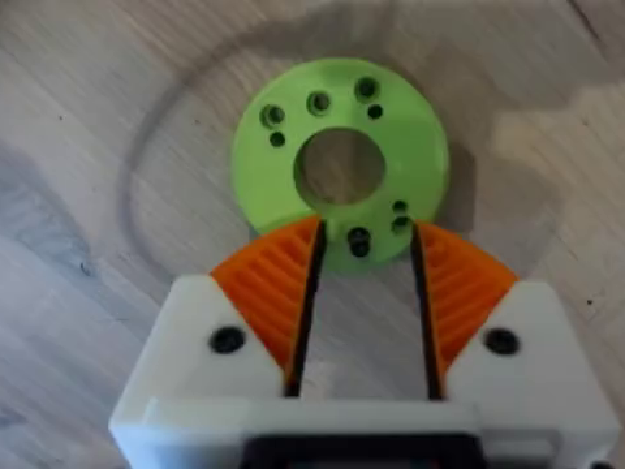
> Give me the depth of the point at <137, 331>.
0.252m
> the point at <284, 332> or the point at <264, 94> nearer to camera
the point at <284, 332>
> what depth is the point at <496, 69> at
0.189m
